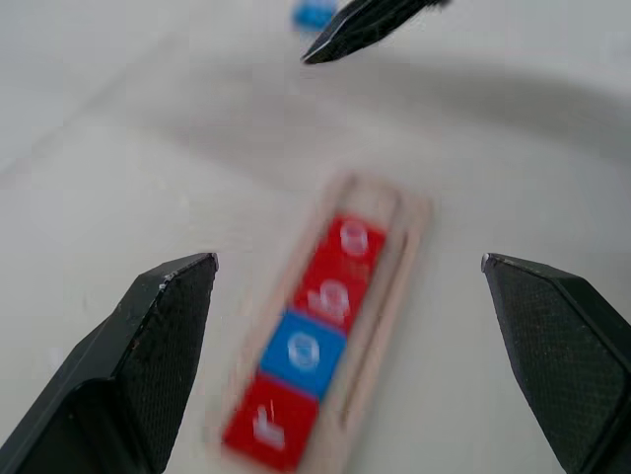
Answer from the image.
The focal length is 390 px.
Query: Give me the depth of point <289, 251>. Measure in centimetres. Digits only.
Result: 21.4
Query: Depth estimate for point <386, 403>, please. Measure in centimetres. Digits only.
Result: 17.3
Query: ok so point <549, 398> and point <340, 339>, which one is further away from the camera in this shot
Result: point <340, 339>
